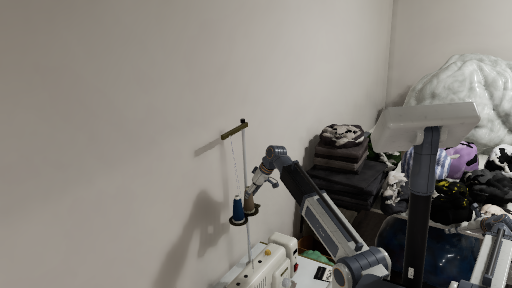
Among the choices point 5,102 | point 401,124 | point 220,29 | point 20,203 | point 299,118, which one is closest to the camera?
point 401,124

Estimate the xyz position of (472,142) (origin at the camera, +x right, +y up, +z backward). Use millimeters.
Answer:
(1375, 10, -2802)

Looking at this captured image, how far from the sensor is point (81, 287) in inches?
53.47

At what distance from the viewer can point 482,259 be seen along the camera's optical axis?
1314mm

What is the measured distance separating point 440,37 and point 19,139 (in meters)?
3.248

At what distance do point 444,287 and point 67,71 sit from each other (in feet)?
7.699

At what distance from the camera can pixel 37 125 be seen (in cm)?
114.3

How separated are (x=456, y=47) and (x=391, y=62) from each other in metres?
0.520

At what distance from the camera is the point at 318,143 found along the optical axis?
2580 mm

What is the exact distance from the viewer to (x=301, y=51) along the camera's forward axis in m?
2.348

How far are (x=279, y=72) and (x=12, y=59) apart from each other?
1334 mm

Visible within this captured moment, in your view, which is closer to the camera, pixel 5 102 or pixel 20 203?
pixel 5 102

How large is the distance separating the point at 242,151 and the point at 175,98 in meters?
0.536

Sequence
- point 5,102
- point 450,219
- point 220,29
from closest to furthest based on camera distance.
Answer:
point 5,102 → point 220,29 → point 450,219

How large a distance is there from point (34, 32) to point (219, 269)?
1.318m

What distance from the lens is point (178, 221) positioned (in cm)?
170.8

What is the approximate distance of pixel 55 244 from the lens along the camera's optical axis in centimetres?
125.2

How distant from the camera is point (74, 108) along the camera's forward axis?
1228mm

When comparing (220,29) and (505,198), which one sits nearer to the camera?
(220,29)

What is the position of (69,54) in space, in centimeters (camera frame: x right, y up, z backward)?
(-50.2, 24.1, -118.6)

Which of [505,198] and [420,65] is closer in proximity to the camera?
[505,198]

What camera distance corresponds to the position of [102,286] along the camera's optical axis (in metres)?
1.431

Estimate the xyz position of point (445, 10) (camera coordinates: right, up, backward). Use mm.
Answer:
(1462, 1030, -3401)
